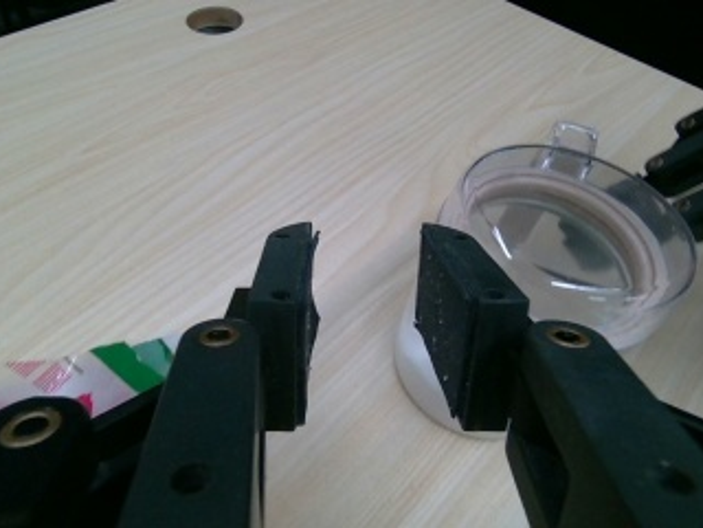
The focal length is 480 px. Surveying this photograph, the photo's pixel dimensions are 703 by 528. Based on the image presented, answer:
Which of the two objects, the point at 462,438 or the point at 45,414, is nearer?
the point at 45,414

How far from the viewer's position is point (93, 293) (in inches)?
9.43

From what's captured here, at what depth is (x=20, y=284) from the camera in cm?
23.8

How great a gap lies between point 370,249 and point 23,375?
0.578 feet

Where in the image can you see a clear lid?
(574, 234)

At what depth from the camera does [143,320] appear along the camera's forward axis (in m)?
0.23

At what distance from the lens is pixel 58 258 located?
0.25m

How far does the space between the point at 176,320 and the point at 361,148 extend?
0.558 ft

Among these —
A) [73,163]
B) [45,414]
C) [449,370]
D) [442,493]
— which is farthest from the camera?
[73,163]

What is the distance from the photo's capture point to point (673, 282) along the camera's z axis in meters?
0.16

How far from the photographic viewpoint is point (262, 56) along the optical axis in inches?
15.11

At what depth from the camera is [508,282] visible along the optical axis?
0.282 ft

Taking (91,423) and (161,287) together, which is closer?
(91,423)

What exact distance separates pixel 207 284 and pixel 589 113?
0.32m

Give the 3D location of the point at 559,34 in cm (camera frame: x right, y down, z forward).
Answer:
(19.6, -21.7, 45.5)

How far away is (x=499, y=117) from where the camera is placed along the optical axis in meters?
0.36

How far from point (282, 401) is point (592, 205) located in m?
0.15

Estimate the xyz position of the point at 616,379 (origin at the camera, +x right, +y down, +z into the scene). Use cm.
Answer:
(3.6, 1.6, 6.7)
